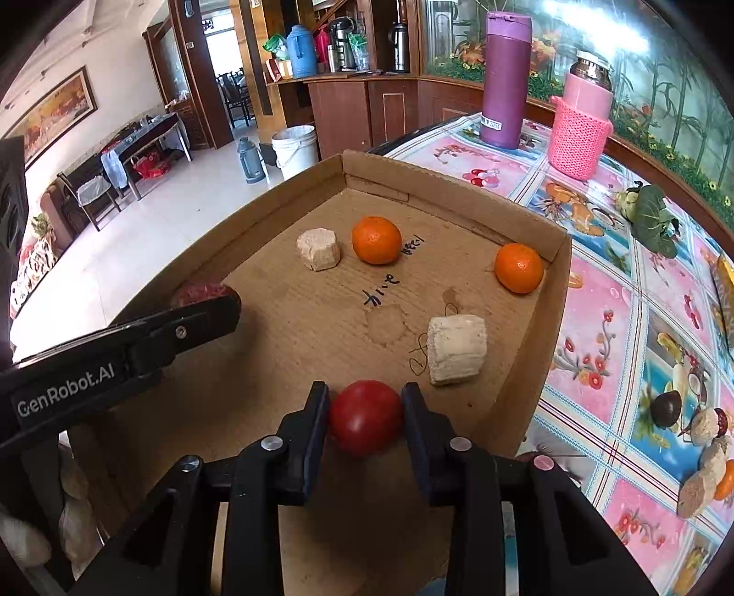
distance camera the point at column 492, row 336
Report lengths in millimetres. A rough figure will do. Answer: 146
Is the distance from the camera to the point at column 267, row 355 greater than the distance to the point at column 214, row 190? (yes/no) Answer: No
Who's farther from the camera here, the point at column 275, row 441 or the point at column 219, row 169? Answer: point at column 219, row 169
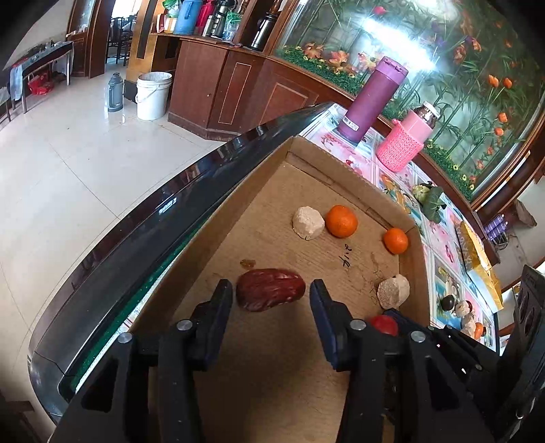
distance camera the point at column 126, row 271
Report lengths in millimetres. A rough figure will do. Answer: 117
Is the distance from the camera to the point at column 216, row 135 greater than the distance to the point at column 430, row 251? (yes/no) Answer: Yes
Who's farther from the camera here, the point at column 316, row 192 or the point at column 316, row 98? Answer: point at column 316, row 98
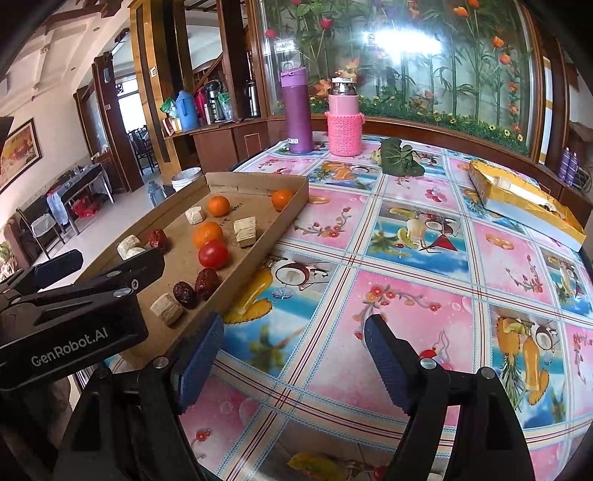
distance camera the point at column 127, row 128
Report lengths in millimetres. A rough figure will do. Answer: 2824
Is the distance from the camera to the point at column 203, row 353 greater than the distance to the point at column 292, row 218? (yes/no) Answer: No
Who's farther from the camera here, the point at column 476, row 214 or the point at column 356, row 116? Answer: point at column 356, row 116
